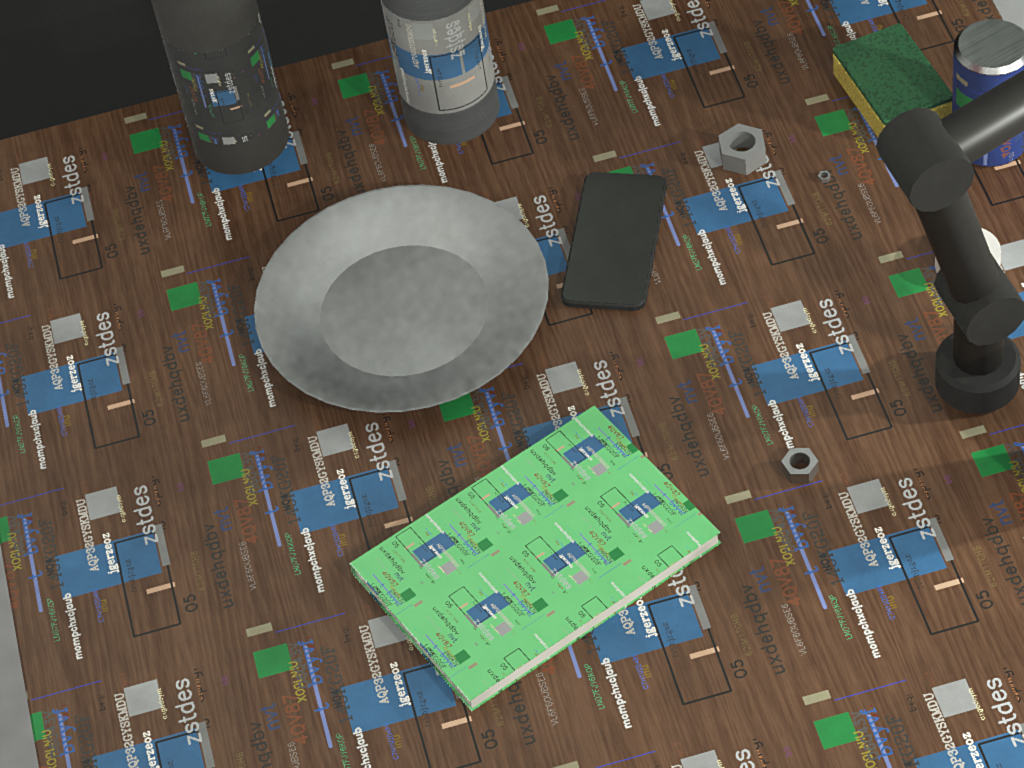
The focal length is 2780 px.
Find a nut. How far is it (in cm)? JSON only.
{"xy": [740, 140], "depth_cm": 246.3}
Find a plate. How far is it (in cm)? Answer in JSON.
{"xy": [401, 298], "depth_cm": 239.8}
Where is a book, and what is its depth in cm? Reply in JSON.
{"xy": [534, 556], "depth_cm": 220.0}
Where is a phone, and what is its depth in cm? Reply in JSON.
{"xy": [614, 241], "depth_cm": 240.6}
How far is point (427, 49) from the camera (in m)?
2.418
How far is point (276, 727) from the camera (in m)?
2.146
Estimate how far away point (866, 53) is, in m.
2.478
